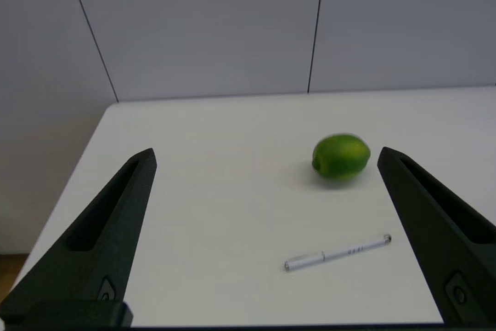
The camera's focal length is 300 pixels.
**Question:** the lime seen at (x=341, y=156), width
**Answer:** roughly 0.079 meters

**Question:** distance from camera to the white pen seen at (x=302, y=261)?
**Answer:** roughly 0.352 meters

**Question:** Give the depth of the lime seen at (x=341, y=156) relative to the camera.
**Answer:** roughly 0.403 meters

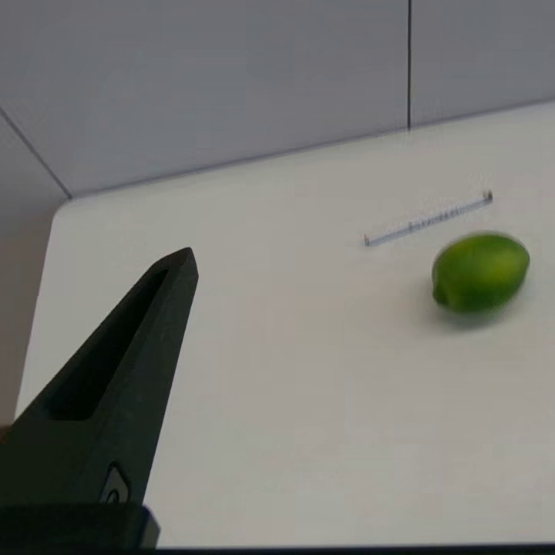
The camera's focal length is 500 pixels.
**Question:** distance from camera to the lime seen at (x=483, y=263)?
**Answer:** roughly 0.398 meters

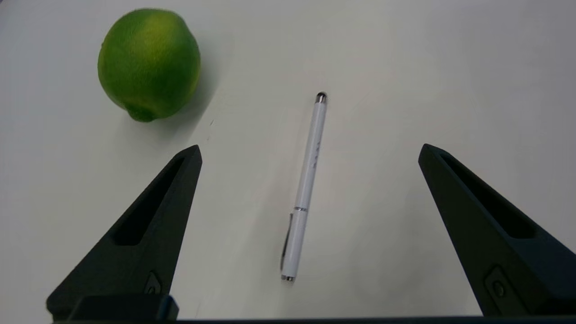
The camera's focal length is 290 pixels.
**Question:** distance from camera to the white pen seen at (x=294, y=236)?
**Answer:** roughly 0.201 meters

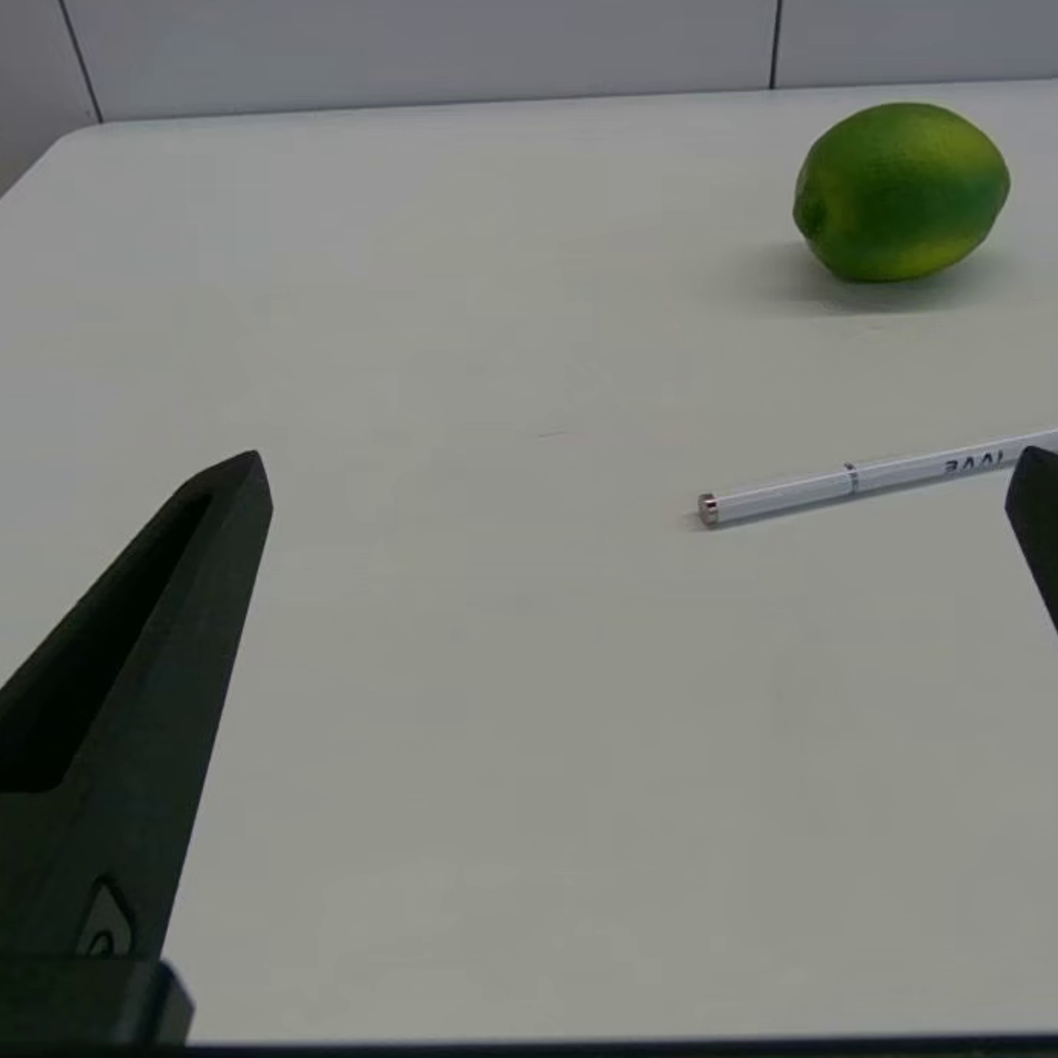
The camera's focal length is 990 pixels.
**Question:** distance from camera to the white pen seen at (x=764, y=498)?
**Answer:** roughly 0.296 meters

